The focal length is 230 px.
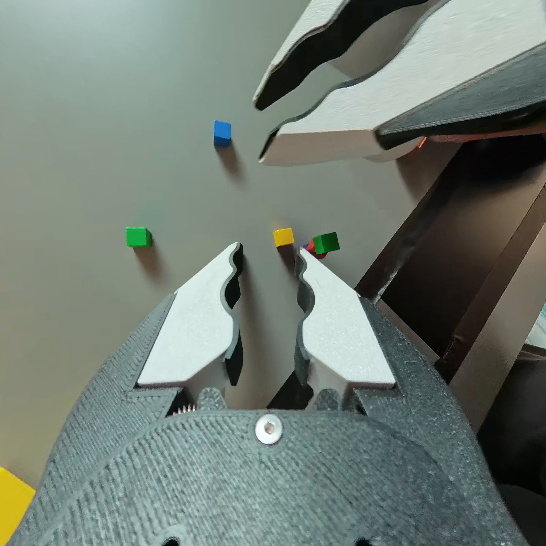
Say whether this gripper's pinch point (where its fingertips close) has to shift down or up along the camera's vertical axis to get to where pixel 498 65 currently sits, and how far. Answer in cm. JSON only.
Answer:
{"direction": "up", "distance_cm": 4.0}

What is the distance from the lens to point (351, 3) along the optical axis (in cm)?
8.4

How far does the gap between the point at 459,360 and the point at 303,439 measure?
22.4 cm

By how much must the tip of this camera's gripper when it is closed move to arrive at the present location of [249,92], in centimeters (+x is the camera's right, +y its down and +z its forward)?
(-1.6, -11.0, 0.5)

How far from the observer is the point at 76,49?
5.12 inches

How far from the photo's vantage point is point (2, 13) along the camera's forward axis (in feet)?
0.398

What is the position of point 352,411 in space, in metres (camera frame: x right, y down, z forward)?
(0.023, 0.040, 0.066)

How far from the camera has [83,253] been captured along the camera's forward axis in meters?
0.129

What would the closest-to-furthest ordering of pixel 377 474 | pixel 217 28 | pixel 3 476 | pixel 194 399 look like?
pixel 377 474, pixel 194 399, pixel 3 476, pixel 217 28

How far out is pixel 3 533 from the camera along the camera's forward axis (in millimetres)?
98

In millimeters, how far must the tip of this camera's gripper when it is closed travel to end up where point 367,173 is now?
103

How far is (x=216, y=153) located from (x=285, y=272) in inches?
3.60

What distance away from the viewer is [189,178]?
14.6 cm

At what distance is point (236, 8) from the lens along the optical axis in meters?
0.155

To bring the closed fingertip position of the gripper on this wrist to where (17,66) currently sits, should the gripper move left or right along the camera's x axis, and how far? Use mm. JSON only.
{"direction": "left", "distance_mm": 137}

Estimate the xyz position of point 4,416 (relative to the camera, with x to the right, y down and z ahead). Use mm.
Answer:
(-138, 74, 118)

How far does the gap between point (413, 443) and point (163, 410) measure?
5.9cm

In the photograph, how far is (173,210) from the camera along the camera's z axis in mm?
143

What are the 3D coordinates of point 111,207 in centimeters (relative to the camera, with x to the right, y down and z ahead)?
(-9.4, -3.8, 13.3)

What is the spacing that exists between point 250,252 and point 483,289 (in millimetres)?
219

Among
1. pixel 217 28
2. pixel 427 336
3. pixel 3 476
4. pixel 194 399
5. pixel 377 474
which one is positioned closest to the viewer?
pixel 377 474

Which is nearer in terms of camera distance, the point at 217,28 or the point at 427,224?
the point at 217,28

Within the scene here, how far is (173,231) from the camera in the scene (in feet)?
0.468

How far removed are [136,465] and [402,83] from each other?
0.124 metres

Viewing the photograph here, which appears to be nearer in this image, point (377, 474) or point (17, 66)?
point (377, 474)

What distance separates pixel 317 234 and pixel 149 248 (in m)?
0.113

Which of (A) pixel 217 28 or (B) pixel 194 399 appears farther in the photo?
(A) pixel 217 28
